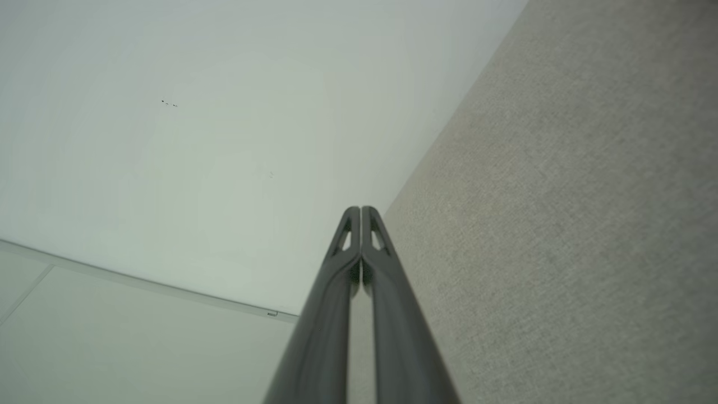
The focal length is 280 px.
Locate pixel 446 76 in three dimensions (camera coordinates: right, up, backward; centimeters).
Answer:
(17.7, 24.2, -53.9)

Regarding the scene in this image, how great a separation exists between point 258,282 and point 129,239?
0.416 meters

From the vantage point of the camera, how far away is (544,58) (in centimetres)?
24.5

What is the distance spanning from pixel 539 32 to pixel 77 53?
77.3 centimetres

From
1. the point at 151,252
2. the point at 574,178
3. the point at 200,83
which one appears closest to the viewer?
the point at 574,178

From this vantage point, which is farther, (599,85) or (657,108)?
(599,85)

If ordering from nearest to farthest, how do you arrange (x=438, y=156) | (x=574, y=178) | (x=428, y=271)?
(x=574, y=178), (x=428, y=271), (x=438, y=156)

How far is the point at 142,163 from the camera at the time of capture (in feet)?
2.215

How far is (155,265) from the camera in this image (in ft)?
2.930

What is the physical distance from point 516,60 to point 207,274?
41.36 inches

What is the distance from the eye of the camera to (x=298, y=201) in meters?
0.744

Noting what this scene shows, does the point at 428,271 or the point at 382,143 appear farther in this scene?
the point at 382,143

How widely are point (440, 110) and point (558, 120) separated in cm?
39.6

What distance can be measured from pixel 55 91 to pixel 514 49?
837 millimetres

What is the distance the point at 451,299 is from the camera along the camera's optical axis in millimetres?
245

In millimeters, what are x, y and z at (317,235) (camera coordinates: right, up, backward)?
(-118, -109, -814)

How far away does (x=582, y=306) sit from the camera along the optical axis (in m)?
0.148

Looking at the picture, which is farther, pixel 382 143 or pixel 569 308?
pixel 382 143

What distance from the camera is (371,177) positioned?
26.94 inches

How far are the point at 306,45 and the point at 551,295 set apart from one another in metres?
0.549

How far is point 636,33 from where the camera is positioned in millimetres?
167

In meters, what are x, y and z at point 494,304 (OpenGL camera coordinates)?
(0.102, -0.079, -0.201)

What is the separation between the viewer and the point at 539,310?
6.66 inches
